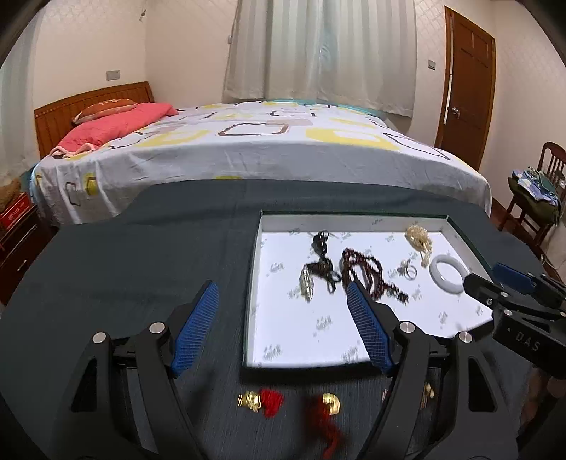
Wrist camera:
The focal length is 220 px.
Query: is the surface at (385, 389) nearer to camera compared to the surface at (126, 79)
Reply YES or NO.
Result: YES.
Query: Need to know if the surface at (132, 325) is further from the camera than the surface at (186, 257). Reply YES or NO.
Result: NO.
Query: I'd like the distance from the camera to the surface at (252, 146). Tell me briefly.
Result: Depth: 50.8 cm.
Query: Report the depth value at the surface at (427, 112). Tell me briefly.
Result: The camera is 155.2 cm from the surface at (427, 112).
